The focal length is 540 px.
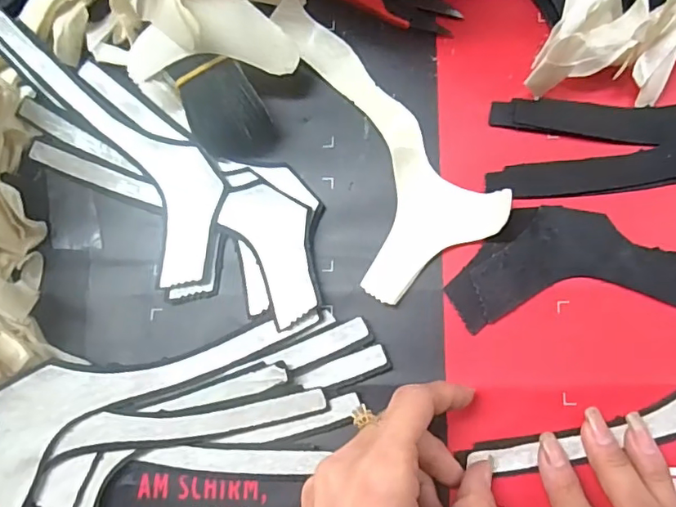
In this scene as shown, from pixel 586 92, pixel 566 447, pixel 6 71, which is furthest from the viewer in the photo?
pixel 6 71

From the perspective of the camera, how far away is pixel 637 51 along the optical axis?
270 mm

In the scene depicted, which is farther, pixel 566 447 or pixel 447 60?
pixel 447 60

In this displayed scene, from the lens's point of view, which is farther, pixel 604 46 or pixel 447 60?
pixel 447 60

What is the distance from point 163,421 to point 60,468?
0.185 feet

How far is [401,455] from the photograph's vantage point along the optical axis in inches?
8.20

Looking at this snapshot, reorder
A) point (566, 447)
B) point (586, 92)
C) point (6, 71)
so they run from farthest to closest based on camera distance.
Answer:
point (6, 71), point (586, 92), point (566, 447)

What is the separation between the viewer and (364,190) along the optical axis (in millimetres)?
298

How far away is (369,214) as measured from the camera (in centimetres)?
29.6

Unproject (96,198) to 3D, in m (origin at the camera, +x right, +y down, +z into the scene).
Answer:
(-0.136, -0.031, 0.321)

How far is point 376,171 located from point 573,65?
0.377ft

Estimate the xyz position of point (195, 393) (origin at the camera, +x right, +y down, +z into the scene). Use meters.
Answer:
(-0.072, 0.072, 0.284)

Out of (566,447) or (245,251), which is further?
(245,251)

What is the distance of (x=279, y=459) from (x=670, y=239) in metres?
0.23

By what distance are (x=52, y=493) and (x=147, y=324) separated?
0.09 m

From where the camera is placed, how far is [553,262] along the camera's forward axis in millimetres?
275

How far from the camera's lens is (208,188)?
0.994 feet

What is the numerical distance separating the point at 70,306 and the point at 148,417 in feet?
0.26

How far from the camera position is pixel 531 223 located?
0.28 m

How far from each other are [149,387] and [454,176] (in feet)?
0.64

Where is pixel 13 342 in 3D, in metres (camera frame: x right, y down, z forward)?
(-0.160, 0.044, 0.283)

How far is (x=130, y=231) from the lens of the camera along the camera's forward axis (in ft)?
1.03

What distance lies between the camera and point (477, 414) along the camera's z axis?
269mm
